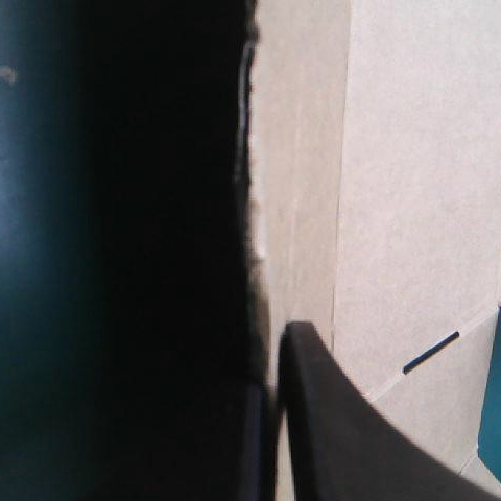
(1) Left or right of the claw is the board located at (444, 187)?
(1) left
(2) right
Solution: 2
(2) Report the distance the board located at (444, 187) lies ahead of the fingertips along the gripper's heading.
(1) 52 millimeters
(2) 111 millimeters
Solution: 2
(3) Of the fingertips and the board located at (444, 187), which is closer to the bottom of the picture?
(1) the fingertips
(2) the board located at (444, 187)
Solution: 1
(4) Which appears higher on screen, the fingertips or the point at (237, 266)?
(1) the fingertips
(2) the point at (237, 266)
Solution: 2
